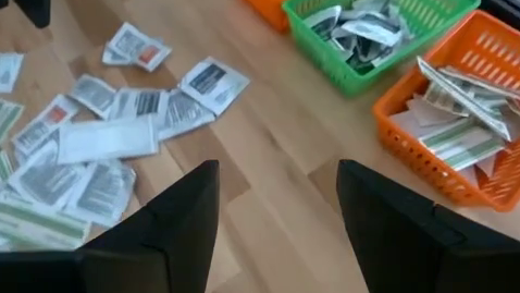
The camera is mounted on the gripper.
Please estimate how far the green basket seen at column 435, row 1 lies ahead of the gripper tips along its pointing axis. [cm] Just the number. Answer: 27.4
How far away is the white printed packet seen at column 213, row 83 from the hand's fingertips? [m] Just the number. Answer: 0.255
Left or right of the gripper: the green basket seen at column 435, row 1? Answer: right
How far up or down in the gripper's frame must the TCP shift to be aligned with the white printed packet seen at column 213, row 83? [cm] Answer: down by 4.3
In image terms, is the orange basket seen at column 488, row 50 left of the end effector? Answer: No.
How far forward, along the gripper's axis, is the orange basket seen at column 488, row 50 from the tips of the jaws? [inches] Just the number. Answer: 8.8
